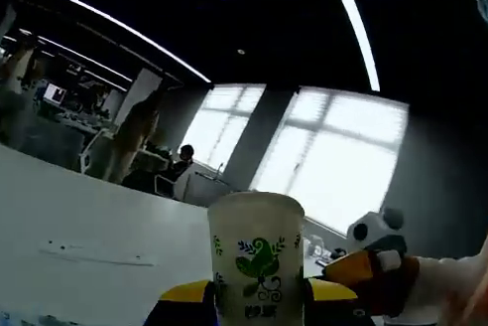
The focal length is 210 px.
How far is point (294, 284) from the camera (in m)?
0.101
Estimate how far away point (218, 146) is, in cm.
369.6
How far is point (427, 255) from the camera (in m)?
1.532
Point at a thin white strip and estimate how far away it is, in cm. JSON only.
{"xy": [181, 62], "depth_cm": 345.1}
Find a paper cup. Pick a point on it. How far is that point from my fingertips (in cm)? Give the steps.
Where the fingertips would meet: pixel (254, 270), depth ≈ 12.4 cm
Paper cup: pixel (256, 226), depth ≈ 10.2 cm
Ahead = object depth − fingertip depth = 10.2 − 12.4 = -2.2 cm
Right of the fingertips ≈ 0.1 cm
Down from the fingertips ≈ -3.2 cm
Distance = √(ahead² + right² + down²) = √((-2.2)² + 0.1² + (-3.2)²) = 3.9 cm
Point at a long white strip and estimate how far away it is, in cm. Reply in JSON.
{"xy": [106, 80], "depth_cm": 384.7}
